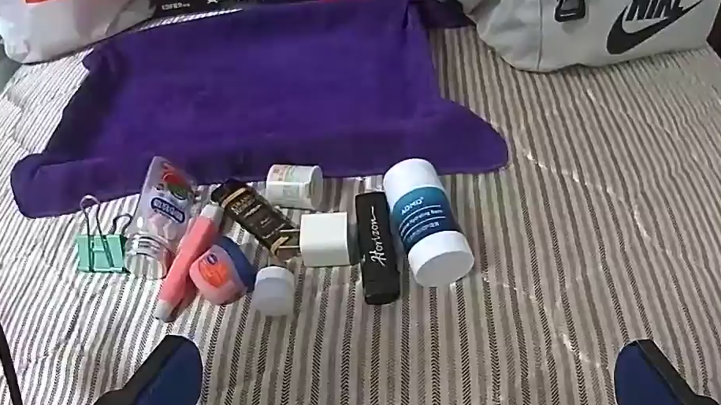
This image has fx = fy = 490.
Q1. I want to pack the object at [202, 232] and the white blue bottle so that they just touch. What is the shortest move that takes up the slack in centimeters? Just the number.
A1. 11.4

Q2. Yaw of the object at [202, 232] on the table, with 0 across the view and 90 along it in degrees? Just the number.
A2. 73

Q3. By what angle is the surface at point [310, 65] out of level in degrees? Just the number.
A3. 2

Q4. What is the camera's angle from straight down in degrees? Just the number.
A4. 41

